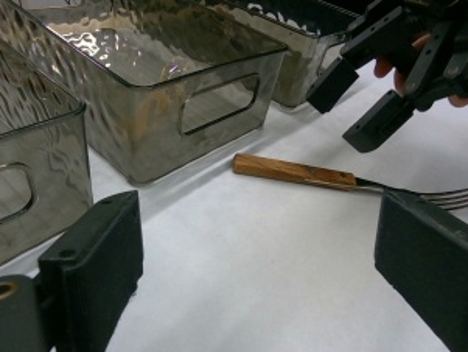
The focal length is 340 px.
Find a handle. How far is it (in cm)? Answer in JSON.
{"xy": [251, 165], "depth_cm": 26.2}
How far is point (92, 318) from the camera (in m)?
0.070
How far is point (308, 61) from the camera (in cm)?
31.9
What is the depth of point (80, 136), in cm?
16.7
